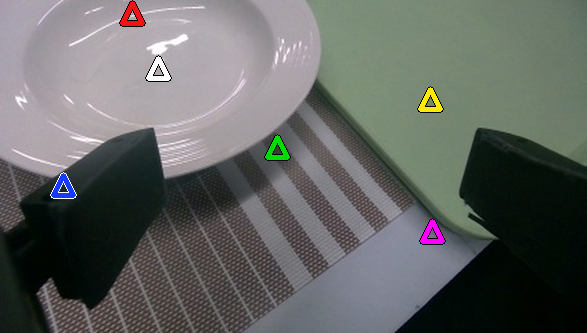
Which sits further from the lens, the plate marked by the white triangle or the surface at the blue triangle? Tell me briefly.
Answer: It would be the plate marked by the white triangle.
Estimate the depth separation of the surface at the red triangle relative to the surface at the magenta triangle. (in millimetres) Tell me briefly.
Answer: Around 51 millimetres deeper.
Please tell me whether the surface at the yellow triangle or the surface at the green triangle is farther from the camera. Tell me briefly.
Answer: That's the surface at the yellow triangle.
